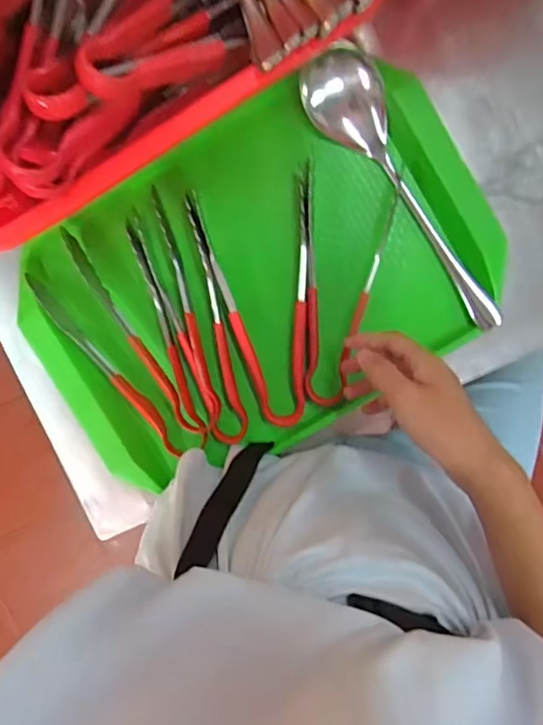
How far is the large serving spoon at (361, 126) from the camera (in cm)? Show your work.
Edge pixels: (338, 43), (484, 330)
True span parallel to the image plane ≈ 29.2 cm
Span in pixels = sqrt((484 - 338)^2 + (330 - 43)^2) = 322 px
Focal length ≈ 540 px
Depth = focal length * true span / span in pixels = 540 * 29.2 / 322 = 49.0 cm
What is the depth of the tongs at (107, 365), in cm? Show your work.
Edge pixels: (60, 231), (205, 444)
True span parallel to the image plane ≈ 24.6 cm
Span in pixels = sqrt((205 - 60)^2 + (444 - 231)^2) = 258 px
Depth = focal length * true span / span in pixels = 540 * 24.6 / 258 = 51.5 cm
